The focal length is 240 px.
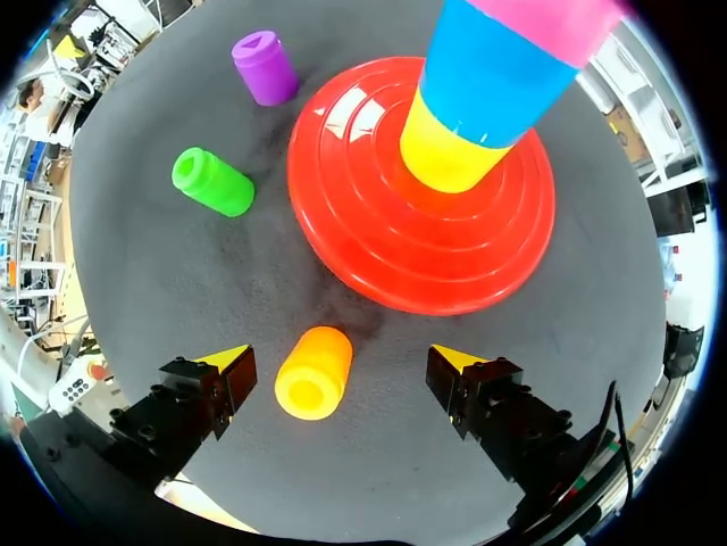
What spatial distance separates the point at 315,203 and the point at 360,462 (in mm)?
170

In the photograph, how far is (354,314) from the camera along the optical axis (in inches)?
5.17

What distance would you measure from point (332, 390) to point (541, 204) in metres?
0.143

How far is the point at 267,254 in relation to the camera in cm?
13.7

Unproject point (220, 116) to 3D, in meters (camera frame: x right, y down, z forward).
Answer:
(-0.103, -0.119, 0.144)

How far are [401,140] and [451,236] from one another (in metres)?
0.052

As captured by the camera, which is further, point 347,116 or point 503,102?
point 347,116

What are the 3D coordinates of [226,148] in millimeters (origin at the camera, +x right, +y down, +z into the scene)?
(-89, -85, 142)

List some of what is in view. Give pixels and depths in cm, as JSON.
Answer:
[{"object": "green cylinder", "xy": [212, 181], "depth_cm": 9.9}, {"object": "orange cylinder", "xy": [315, 371], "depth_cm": 8.1}]

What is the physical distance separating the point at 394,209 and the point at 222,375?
10.0 cm

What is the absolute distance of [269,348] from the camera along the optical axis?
13.5 cm

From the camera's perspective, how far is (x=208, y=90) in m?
0.147

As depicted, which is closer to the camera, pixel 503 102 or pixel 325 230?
pixel 503 102

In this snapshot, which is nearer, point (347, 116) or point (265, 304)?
point (347, 116)

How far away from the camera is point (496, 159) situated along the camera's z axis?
0.075 m

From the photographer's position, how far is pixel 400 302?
0.353ft

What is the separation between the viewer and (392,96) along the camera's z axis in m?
0.110

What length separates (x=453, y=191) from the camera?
10.5cm
